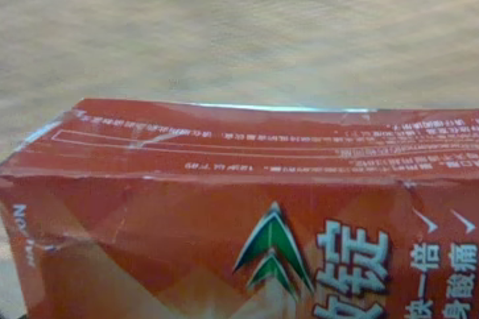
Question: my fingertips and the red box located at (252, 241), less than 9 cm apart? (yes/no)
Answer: Yes

